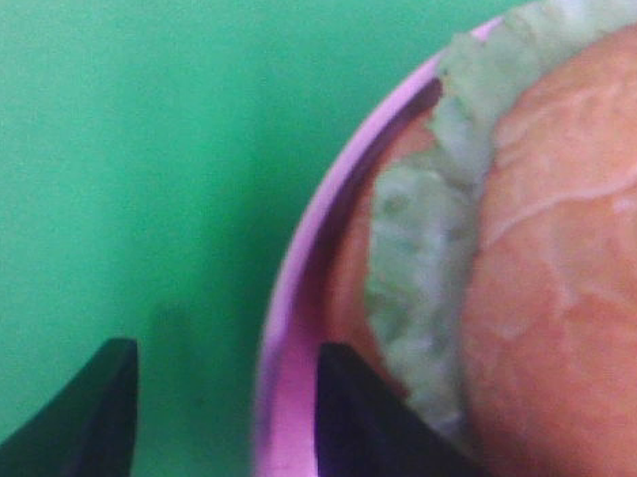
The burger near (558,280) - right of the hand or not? yes
